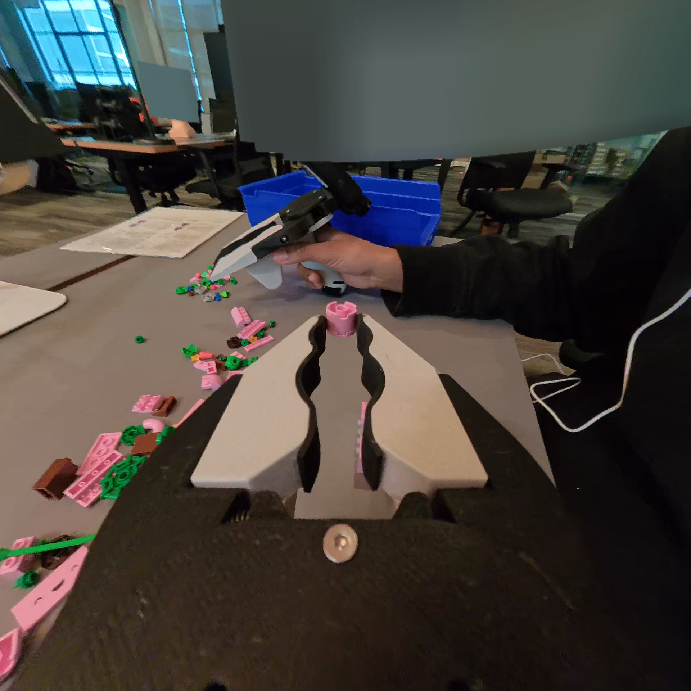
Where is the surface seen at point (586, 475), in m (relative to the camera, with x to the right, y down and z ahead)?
(0.165, 0.089, 0.199)

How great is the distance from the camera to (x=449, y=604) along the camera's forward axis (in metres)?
0.043

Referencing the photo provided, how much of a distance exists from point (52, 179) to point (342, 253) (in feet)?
16.851

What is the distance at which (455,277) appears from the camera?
1.104 feet

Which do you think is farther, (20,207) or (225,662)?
(20,207)

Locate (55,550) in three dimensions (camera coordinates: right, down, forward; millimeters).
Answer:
(-163, 115, 163)

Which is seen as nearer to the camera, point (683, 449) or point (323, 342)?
point (323, 342)

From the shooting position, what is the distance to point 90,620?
0.045 meters

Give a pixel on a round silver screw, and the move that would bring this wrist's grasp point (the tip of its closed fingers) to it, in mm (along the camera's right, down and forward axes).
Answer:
(340, 543), offset (-1, 50, -100)

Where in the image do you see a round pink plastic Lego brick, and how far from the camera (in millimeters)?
[341, 319], 143 millimeters

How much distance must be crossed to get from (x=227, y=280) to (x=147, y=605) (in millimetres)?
430

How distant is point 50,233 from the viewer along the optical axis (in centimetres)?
249.6

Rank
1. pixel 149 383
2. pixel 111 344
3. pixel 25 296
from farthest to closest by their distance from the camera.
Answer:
pixel 25 296
pixel 111 344
pixel 149 383

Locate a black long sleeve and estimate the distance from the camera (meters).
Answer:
[482, 276], 0.335 meters

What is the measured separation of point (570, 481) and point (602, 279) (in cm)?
20.7

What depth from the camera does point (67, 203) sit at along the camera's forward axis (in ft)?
10.718

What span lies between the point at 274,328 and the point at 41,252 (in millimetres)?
467

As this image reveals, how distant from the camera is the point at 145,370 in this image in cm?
27.7

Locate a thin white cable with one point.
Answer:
(602, 414)

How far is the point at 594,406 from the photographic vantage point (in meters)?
0.237

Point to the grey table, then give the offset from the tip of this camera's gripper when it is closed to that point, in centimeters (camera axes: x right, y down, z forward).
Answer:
(93, 358), offset (-25.0, 2.8, 13.5)

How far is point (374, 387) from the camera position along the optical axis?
0.341 feet
